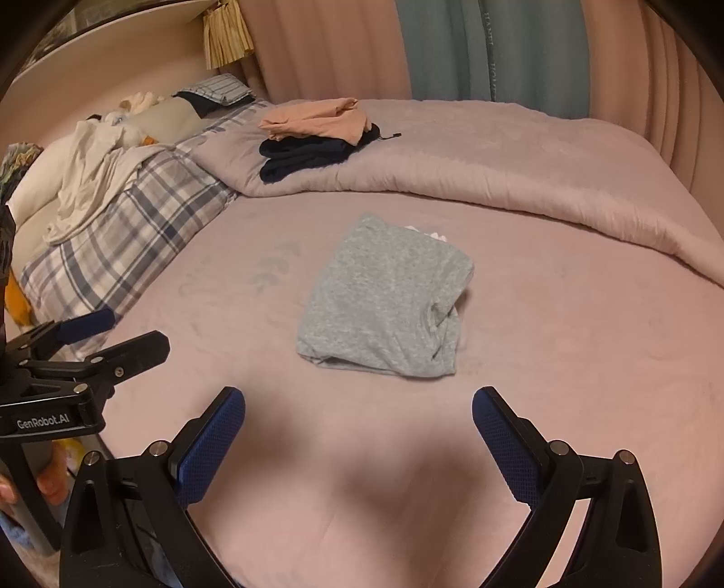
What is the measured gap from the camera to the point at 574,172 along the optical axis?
1.451ft

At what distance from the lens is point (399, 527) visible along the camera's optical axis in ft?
0.673

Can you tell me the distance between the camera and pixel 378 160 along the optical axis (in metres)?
0.556

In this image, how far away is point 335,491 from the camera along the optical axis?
23.8 centimetres

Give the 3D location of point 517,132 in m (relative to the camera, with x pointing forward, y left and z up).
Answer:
(0.616, -0.470, 0.535)

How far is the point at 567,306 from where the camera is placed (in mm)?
319

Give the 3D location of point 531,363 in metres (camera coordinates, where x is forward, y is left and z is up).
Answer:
(0.283, -0.202, -0.062)

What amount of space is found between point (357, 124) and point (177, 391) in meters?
0.670

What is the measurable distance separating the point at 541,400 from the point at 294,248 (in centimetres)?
47.1

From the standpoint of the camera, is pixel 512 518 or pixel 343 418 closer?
pixel 512 518

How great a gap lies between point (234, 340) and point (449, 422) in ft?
1.050

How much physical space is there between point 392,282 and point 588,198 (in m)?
0.446

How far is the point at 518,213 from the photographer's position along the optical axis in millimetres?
468

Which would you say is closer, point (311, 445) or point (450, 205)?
point (311, 445)

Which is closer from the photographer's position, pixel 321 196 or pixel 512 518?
pixel 512 518

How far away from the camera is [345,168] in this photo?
0.587m

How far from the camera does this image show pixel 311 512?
0.737ft

